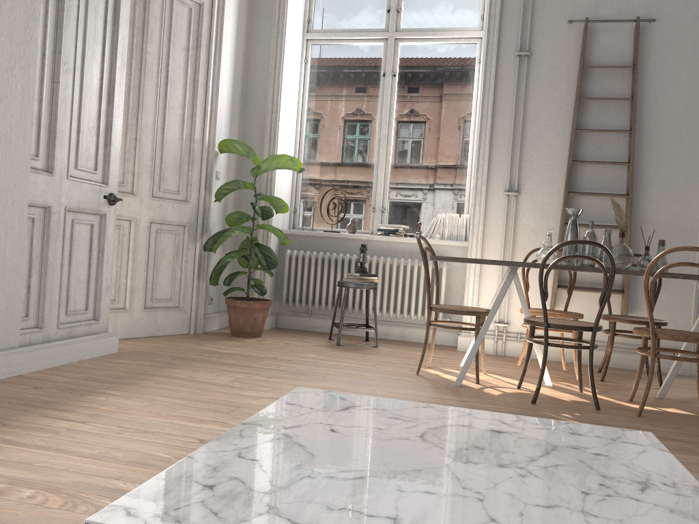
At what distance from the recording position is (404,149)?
5.79 metres

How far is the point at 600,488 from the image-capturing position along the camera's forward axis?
3.27 feet

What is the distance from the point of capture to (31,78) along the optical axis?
10.1ft

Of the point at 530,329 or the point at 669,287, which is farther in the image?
the point at 669,287

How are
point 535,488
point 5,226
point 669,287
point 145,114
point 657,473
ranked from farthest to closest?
point 669,287 → point 145,114 → point 5,226 → point 657,473 → point 535,488

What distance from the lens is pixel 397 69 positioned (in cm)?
579

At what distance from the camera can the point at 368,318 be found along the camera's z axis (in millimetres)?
5302

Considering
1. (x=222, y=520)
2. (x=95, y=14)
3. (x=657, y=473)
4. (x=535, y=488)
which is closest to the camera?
(x=222, y=520)

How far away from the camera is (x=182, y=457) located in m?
2.10

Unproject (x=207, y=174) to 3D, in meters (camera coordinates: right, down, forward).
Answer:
(-1.17, -0.77, 5.01)

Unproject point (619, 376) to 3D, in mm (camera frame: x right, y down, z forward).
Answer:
(1983, 806, 4446)

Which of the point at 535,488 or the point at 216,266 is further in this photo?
the point at 216,266

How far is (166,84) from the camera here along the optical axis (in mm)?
4641

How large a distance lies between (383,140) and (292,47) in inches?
48.3

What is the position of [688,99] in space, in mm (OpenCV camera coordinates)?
(2665, -1321, 4760)

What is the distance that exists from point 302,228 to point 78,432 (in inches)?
148

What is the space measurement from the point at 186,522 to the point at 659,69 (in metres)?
5.20

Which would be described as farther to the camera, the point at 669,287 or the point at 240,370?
the point at 669,287

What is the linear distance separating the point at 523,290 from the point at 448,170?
4.54 feet

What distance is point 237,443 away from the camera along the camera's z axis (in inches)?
42.6

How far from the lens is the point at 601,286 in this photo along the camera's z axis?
491 cm

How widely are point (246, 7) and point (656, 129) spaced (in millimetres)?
3682

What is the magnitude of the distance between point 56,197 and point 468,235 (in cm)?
338
